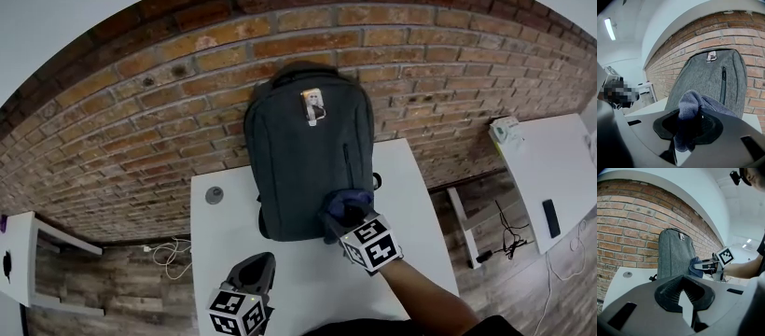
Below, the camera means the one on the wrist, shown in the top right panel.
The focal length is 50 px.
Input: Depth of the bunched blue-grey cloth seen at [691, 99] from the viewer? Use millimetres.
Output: 84 millimetres
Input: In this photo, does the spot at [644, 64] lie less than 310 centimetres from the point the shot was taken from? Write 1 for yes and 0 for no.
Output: 1
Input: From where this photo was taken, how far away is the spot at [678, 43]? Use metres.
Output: 0.404 metres
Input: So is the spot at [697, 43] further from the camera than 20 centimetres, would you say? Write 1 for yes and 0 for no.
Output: 1
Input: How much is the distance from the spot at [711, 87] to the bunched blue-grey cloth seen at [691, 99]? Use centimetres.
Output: 6.3 centimetres
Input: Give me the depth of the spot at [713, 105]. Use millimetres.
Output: 78 millimetres
